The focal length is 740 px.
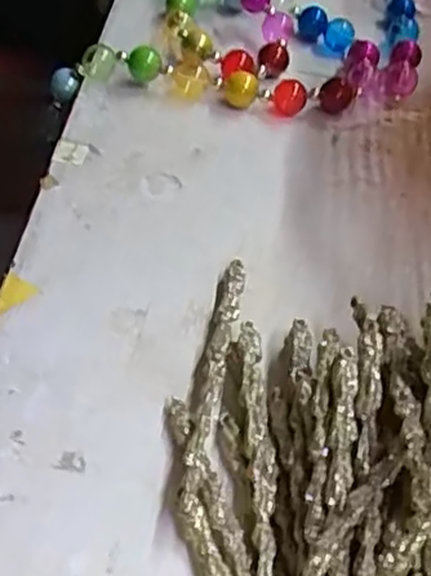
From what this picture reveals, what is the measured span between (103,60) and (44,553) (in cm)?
34.6

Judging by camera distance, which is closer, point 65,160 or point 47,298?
point 47,298

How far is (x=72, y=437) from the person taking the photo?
0.348 m

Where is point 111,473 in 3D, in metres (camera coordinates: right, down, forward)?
(-0.047, 0.084, 0.337)

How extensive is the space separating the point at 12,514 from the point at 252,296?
17.0cm

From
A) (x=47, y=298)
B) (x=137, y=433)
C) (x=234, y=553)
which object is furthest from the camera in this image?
(x=47, y=298)

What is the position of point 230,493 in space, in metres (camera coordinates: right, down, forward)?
(0.007, 0.092, 0.331)

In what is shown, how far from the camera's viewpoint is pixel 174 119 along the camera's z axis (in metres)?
0.511

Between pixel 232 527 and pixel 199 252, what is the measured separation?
0.164 m

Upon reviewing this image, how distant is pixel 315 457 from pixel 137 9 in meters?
0.416

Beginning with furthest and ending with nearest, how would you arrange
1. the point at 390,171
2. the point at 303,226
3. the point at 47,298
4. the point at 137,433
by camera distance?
the point at 390,171 > the point at 303,226 > the point at 47,298 > the point at 137,433

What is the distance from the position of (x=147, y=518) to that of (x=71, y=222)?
0.189m

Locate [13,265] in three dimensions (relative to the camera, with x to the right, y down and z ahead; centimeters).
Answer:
(-11.3, -1.3, 41.1)

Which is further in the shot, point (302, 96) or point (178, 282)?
point (302, 96)

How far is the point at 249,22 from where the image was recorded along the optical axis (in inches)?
22.58

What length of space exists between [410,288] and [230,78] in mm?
207

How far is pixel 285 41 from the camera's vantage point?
1.828 feet

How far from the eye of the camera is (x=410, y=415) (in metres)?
0.303

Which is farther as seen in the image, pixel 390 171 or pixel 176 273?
pixel 390 171

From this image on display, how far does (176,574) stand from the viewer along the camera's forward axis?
310mm

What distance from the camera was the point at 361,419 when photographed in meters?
0.321

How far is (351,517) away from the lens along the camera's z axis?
0.936ft

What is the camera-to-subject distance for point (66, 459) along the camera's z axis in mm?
341
